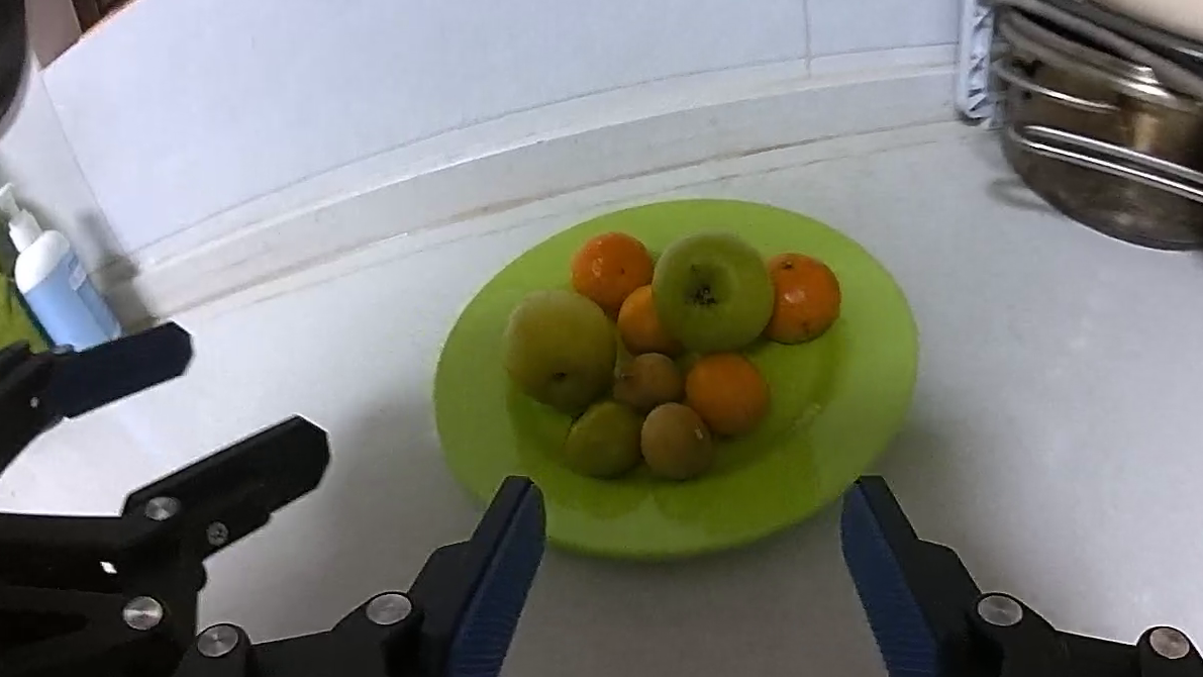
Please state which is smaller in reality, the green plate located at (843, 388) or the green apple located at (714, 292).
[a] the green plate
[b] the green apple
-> b
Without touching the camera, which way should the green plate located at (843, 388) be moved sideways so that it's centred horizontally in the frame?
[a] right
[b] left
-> b
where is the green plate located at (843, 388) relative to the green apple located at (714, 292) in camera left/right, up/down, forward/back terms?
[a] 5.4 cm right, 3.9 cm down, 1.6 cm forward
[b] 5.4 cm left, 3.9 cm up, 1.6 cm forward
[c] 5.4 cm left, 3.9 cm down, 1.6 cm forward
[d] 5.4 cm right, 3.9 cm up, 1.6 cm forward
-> a
